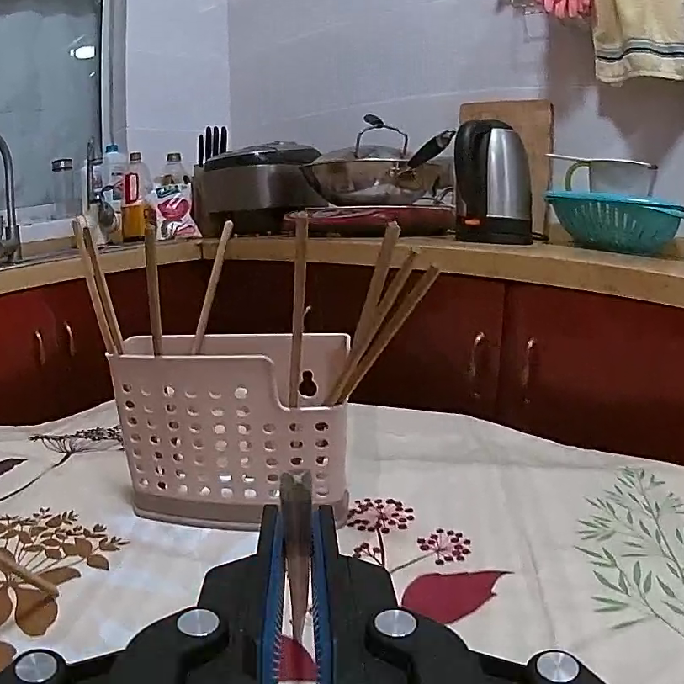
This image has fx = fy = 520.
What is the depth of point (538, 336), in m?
0.673
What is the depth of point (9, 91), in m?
1.294
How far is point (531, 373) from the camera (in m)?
0.697
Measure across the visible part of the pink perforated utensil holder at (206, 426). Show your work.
True size ≈ 15.8 cm
Opposite edges: (226, 335), (230, 528)
Apparent size = √((230 - 226)² + (528 - 335)²) = 193 px
